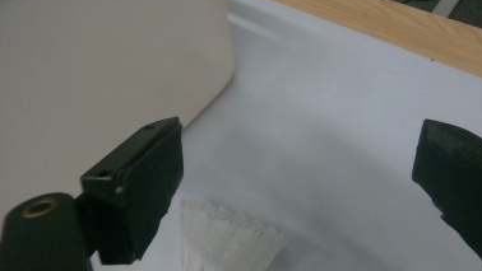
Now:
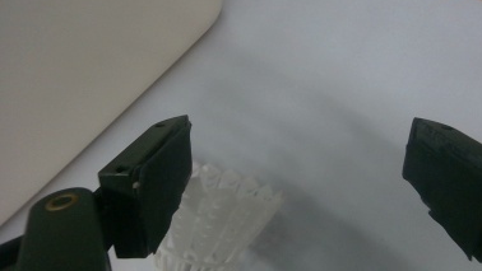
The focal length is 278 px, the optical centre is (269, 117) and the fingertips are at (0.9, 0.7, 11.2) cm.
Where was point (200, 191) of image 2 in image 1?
[215, 230]
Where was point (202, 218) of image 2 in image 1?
[216, 255]
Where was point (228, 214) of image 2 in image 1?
[239, 251]
